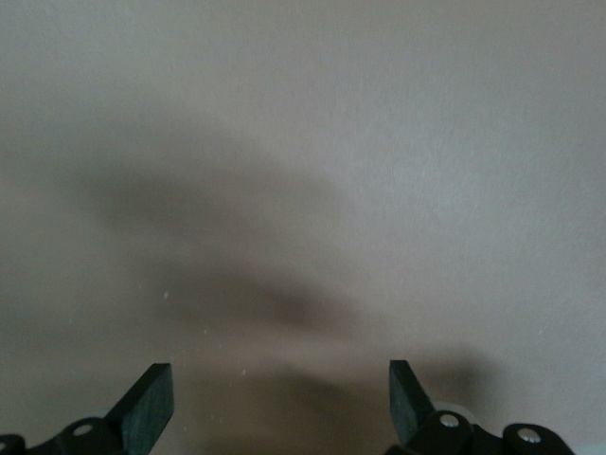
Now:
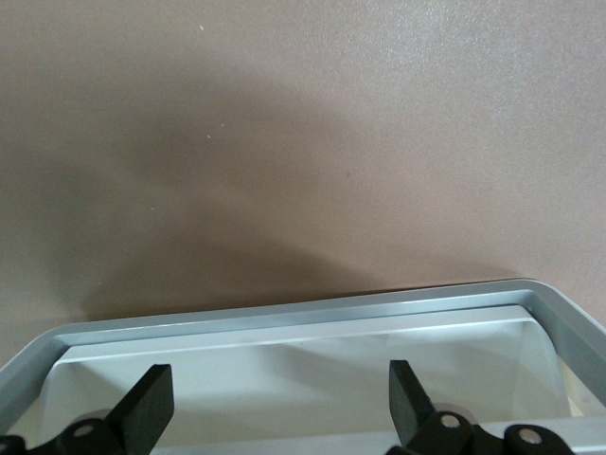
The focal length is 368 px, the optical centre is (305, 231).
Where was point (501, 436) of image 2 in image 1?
on the gripper
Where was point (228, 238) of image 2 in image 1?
out of view
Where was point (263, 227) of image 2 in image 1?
out of view
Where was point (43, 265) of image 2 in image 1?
out of view
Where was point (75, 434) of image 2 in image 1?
on the gripper
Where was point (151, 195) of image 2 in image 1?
out of view
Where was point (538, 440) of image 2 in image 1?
on the gripper
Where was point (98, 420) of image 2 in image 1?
on the gripper
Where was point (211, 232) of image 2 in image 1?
out of view
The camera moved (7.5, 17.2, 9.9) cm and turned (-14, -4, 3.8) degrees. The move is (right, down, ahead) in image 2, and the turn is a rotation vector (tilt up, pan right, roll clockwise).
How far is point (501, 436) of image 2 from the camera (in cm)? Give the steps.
In image 1: it moves with the camera, so can't triangulate
Depth by eye ≈ 12.5 cm
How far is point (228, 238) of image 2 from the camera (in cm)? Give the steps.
In image 1: out of view, so can't triangulate
Depth by eye ≈ 19.6 cm
